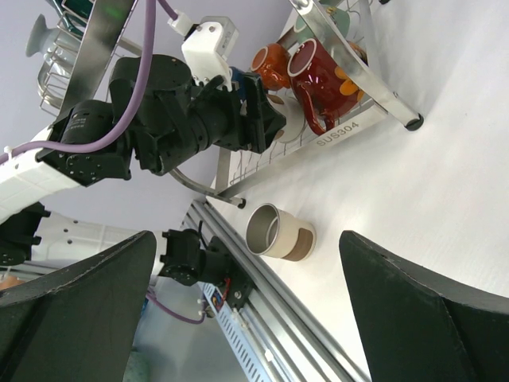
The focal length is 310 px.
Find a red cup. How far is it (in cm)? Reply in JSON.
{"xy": [328, 95], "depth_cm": 40.6}
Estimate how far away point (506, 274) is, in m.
0.279
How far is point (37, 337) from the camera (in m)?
0.068
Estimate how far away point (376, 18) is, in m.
0.523
